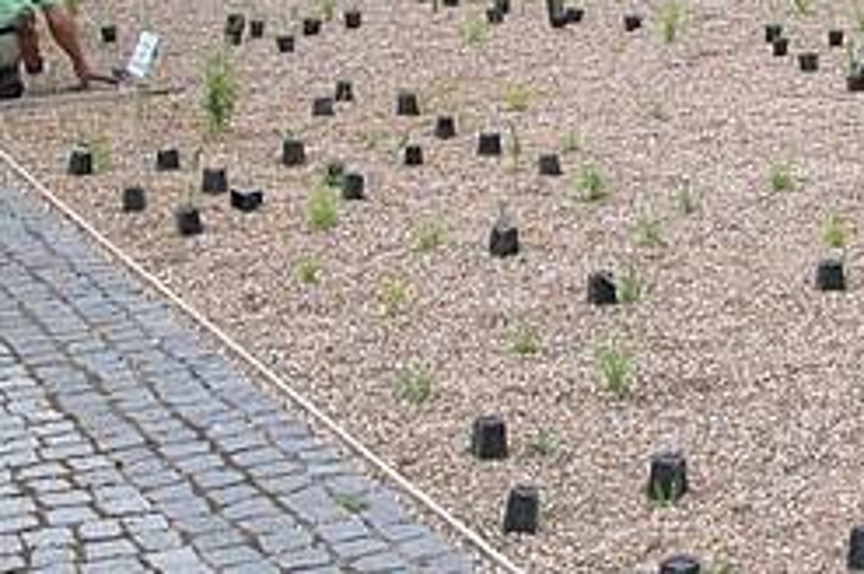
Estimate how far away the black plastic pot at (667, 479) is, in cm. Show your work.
Opposite edges: (667, 450), (667, 502)
Actual size ≈ 12.5 cm
Size in the image = 502 - 450 = 52 px
Focal length ≈ 2250 px
Depth = focal length · actual size / size in the image = 2250 · 12.5 / 52 = 540.9 cm
